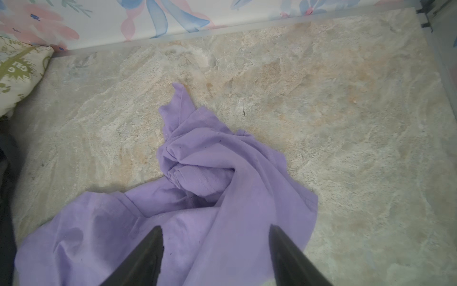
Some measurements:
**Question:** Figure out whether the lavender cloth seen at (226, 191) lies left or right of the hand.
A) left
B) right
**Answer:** B

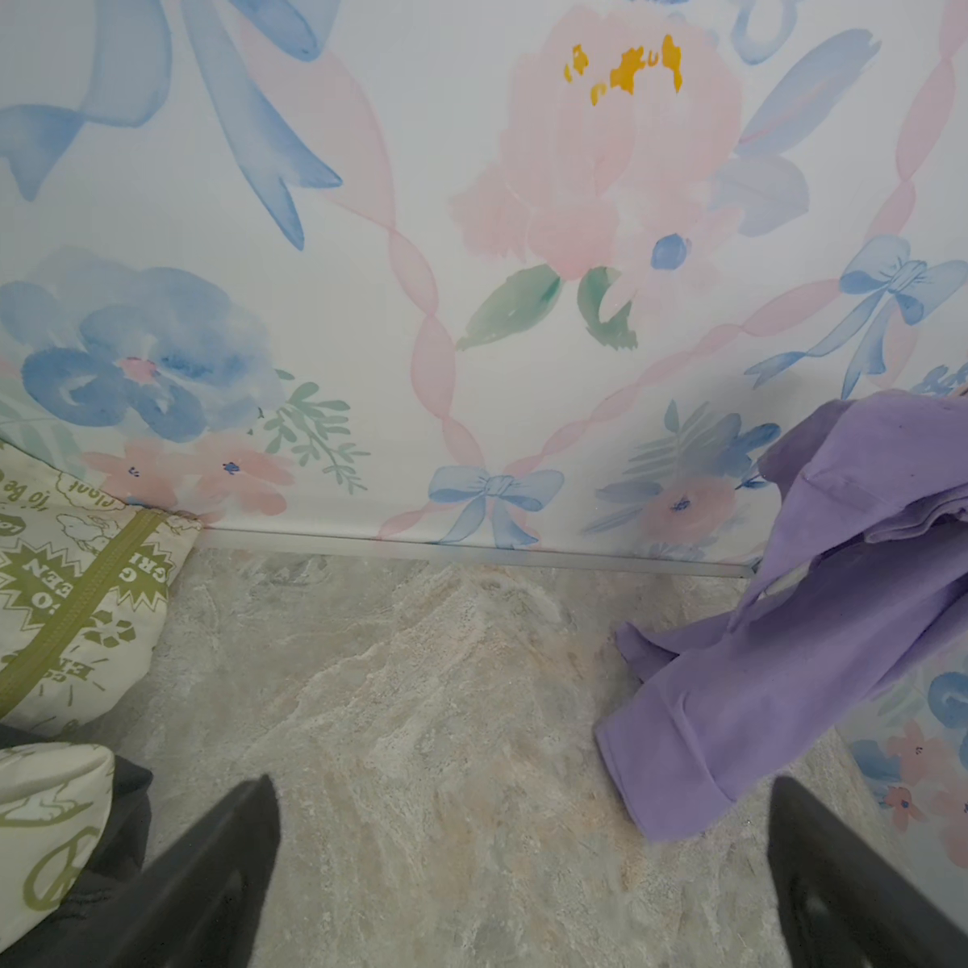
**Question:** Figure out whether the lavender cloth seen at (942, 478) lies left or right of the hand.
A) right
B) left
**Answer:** A

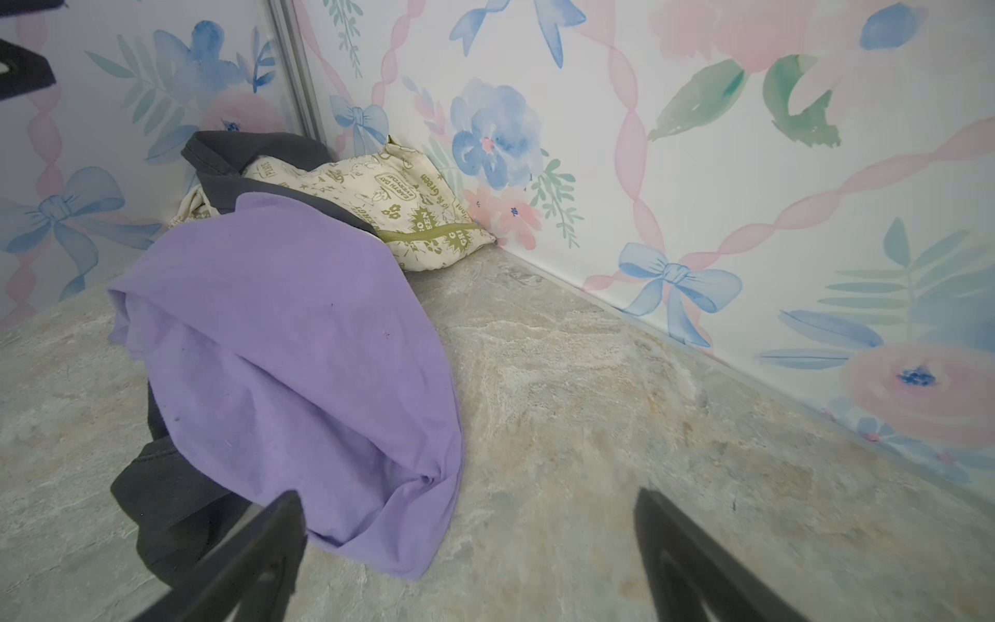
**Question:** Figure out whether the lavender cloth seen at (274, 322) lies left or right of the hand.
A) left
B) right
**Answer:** A

